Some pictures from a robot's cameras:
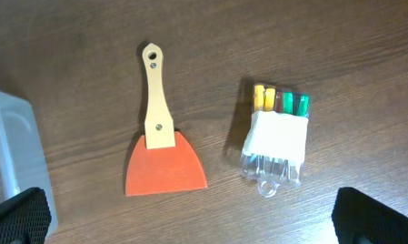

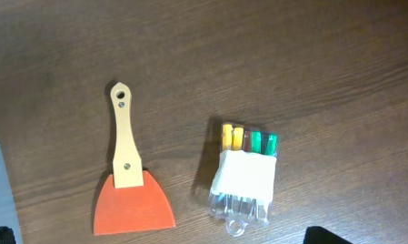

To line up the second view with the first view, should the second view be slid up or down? up
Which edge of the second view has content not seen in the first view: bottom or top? top
